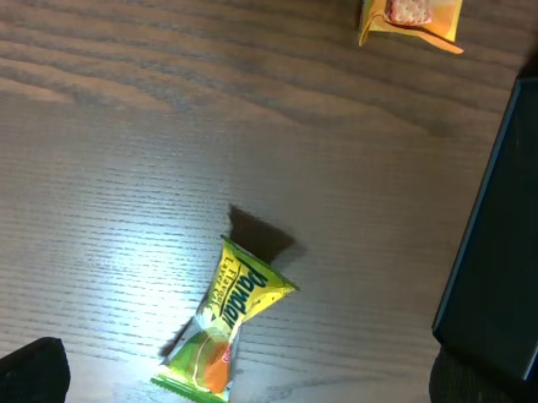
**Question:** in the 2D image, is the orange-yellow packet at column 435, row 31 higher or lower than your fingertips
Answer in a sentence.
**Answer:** The orange-yellow packet at column 435, row 31 is higher in the 2D image.

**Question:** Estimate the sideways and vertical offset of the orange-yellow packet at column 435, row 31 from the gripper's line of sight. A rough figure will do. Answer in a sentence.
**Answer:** To face the orange-yellow packet at column 435, row 31 head-on, the hand should translate 10 cm to the right and 7 cm up.

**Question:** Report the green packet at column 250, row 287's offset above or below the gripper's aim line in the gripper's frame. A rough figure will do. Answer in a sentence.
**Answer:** The gripper's vertical error to the green packet at column 250, row 287, expressed in its own frame, is 7 cm down.

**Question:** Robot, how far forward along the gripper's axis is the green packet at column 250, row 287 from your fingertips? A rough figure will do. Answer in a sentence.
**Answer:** The green packet at column 250, row 287 lies ahead of the gripper tips, along the gripper axis, by 13 cm.

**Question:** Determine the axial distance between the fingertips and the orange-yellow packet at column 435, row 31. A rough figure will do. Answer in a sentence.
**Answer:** Ignoring sideways offset, the orange-yellow packet at column 435, row 31 is ahead of the fingertips along the approach axis by 17 cm.

